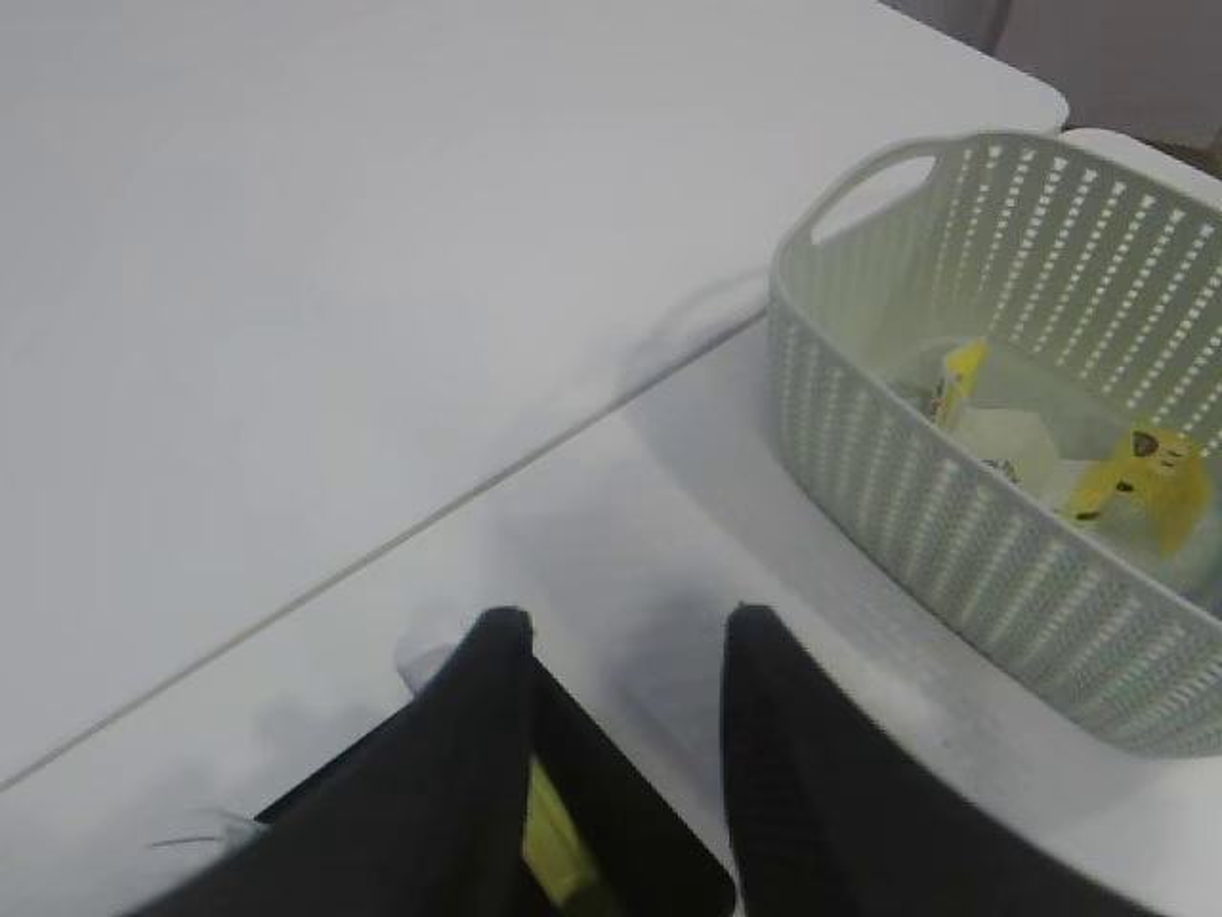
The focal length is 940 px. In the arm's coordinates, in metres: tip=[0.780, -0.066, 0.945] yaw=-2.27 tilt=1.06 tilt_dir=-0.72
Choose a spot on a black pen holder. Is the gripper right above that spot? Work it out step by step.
Black pen holder: at (638, 870)
Where the gripper would land: below the picture
Offset right in the picture ≈ 0.008 m
Offset up in the picture ≈ 0.005 m
Picture right, in the arm's axes = (cos(yaw), sin(yaw)) = (cos(-2.27), sin(-2.27)) = (-0.644, -0.765)
Picture up, in the arm's axes = (-sin(yaw), cos(yaw)) = (0.765, -0.644)
Move = offset right × picture right + offset up × picture up = 0.008 × (-0.644, -0.765) + 0.005 × (0.765, -0.644) = (-0.001, -0.009) m
Target = tip + move = (0.780, -0.066) + (-0.001, -0.009) = (0.779, -0.075) m
Length of the move = √((-0.001)² + (-0.009)²) = 0.009 m
Lined up (within 0.02 m)? 0.009 < 0.02, so yes
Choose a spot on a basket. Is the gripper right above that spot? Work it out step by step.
Basket: at (917, 514)
Where the gripper would land: below the picture
Offset right in the picture ≈ 0.097 m
Offset up in the picture ≈ 0.115 m
Picture right, in the arm's axes = (cos(yaw), sin(yaw)) = (cos(-2.27), sin(-2.27)) = (-0.644, -0.765)
Picture up, in the arm's axes = (-sin(yaw), cos(yaw)) = (0.765, -0.644)
Move = offset right × picture right + offset up × picture up = 0.097 × (-0.644, -0.765) + 0.115 × (0.765, -0.644) = (0.026, -0.148) m
Target = tip + move = (0.780, -0.066) + (0.026, -0.148) = (0.806, -0.214) m
Length of the move = √(0.026² + (-0.148)²) = 0.150 m
Lined up (within 0.02 m)? 0.150 ≥ 0.02, so no
